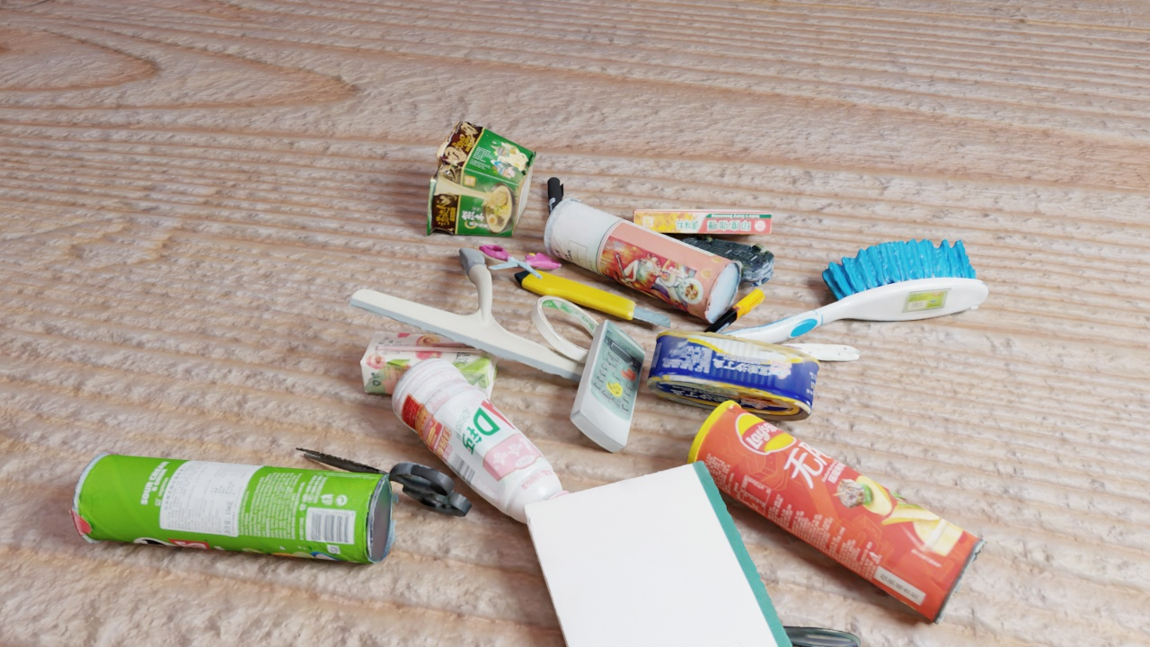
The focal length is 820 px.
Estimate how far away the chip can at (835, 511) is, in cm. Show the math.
Opposite edges: (699, 428), (960, 581)
Actual span across the view ≈ 23.3 cm
Apparent span = √((960 - 699)² + (581 - 428)²) = 303 px
Distance from the camera = focal length × actual span / apparent span = 820 × 23.3 / 303 = 63.1 cm
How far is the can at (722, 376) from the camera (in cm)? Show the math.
Opposite edges: (652, 360), (814, 389)
Actual span across the view ≈ 14.8 cm
Apparent span = √((814 - 652)² + (389 - 360)²) = 165 px
Distance from the camera = focal length × actual span / apparent span = 820 × 14.8 / 165 = 73.6 cm
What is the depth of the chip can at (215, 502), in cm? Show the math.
Opposite edges: (74, 496), (393, 521)
Actual span across the view ≈ 25.0 cm
Apparent span = √((393 - 74)² + (521 - 496)²) = 320 px
Distance from the camera = focal length × actual span / apparent span = 820 × 25.0 / 320 = 64.1 cm
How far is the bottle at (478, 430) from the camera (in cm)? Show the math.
Opposite edges: (408, 368), (540, 501)
Actual span across the view ≈ 15.7 cm
Apparent span = √((540 - 408)² + (501 - 368)²) = 187 px
Distance from the camera = focal length × actual span / apparent span = 820 × 15.7 / 187 = 68.8 cm
